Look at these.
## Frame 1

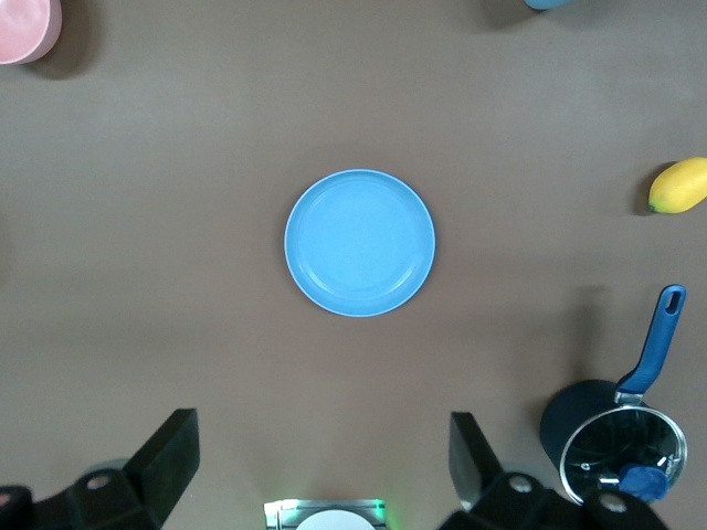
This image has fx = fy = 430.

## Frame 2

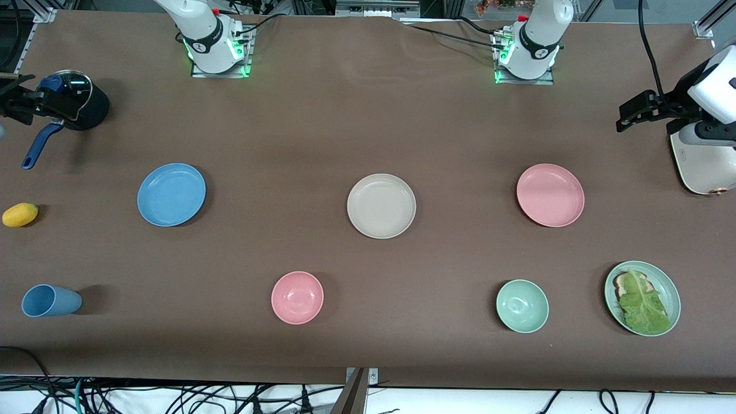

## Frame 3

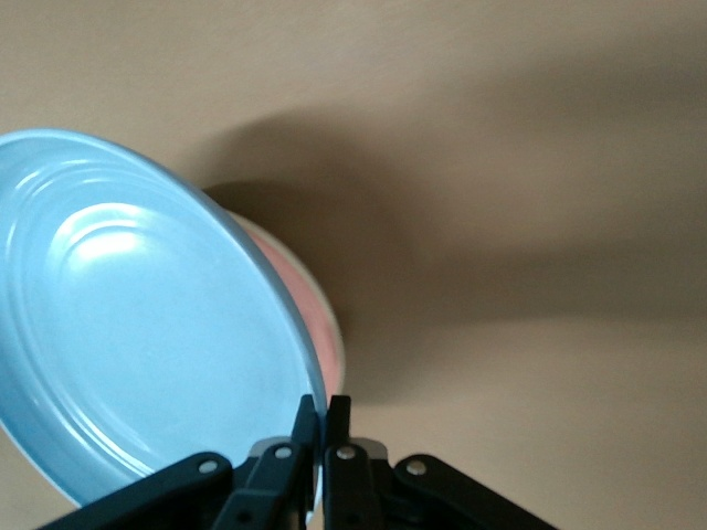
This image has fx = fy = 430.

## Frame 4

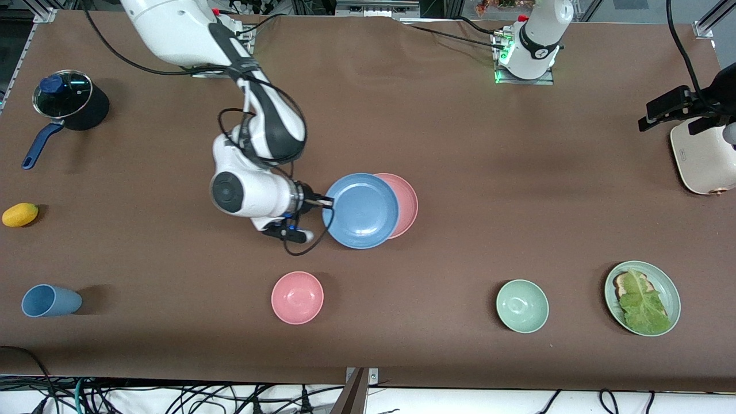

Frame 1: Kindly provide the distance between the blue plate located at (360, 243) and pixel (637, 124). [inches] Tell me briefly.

roughly 15.6 inches

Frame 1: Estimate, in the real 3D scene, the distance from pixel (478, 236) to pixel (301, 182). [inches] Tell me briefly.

Roughly 10.0 inches.

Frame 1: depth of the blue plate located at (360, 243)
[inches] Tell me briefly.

I'd say 23.0 inches.

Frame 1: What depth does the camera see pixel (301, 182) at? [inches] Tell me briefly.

22.4 inches from the camera.

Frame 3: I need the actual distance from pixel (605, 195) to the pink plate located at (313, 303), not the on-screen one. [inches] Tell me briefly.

Around 6.8 inches.

